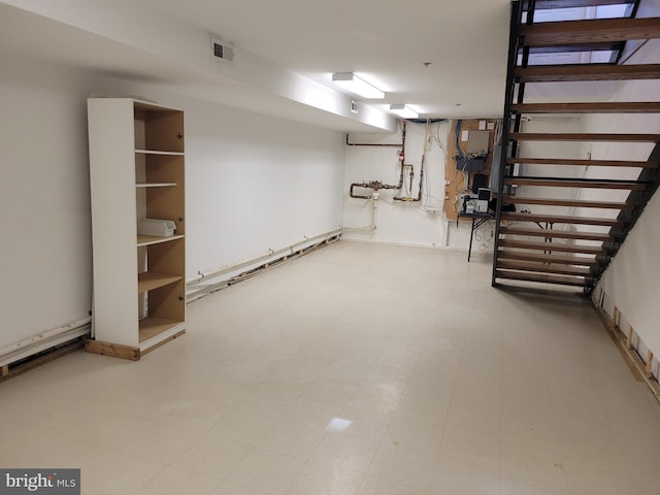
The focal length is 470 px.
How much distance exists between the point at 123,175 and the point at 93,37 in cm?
99

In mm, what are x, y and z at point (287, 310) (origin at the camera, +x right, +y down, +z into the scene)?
(-437, 648, 4789)

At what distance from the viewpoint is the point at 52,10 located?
2256 mm

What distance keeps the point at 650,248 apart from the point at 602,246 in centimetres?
105

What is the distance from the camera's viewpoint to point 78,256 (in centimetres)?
357

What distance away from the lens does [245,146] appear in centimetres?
580

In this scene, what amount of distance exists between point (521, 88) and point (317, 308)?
2.78 meters

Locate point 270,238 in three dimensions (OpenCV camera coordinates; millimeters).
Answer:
(-837, -124, 6621)

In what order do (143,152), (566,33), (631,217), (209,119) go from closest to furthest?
(566,33) → (143,152) → (631,217) → (209,119)

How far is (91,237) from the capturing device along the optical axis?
3648 mm

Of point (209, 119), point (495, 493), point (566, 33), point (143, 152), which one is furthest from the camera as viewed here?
point (209, 119)

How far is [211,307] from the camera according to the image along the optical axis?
480 cm

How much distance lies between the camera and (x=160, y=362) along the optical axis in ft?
11.3

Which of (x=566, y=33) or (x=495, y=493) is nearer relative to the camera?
(x=495, y=493)

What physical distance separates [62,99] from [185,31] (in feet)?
3.33

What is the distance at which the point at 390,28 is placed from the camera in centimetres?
323

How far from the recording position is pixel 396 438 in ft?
8.47

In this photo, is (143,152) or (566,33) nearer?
(566,33)

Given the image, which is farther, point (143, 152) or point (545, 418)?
point (143, 152)

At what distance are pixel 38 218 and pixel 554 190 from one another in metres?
7.25

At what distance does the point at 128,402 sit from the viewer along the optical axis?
9.37ft

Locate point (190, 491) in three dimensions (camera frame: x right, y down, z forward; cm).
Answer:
(-63, 109, 210)

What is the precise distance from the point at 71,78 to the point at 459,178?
663 cm
